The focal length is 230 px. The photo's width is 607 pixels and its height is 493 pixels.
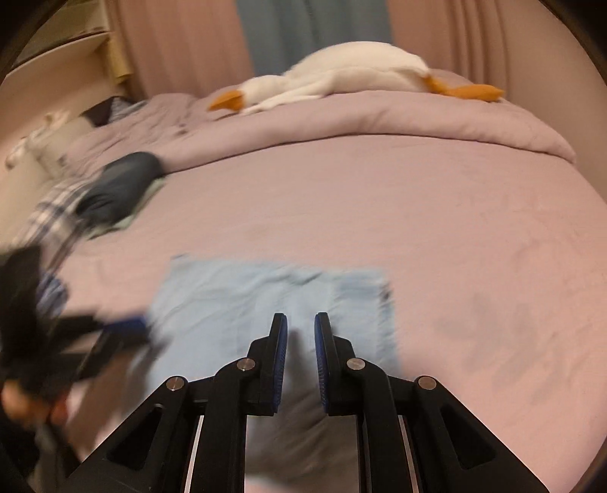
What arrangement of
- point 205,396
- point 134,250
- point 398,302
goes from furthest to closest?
1. point 134,250
2. point 398,302
3. point 205,396

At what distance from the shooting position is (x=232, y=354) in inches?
6.76

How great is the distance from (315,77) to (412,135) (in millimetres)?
328

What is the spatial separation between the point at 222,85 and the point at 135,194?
971 millimetres

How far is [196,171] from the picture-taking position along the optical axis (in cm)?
51.3

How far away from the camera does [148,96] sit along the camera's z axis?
901mm

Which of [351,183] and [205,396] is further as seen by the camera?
[351,183]

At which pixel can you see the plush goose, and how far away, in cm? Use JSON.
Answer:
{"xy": [342, 72], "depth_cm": 49.4}

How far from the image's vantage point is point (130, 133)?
24.15 inches

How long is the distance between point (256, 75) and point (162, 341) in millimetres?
1307

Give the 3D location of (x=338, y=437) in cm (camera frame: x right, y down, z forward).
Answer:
(2.5, 12.7, 12.9)

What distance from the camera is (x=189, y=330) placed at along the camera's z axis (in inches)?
7.71

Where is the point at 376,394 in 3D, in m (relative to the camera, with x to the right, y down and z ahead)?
(0.024, 0.044, 0.064)

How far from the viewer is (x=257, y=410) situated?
0.066 meters

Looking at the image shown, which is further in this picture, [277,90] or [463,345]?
[277,90]

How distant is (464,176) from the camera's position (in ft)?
0.977

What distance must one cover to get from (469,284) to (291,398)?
7.41 inches

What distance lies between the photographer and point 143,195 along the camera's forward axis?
1.573 feet
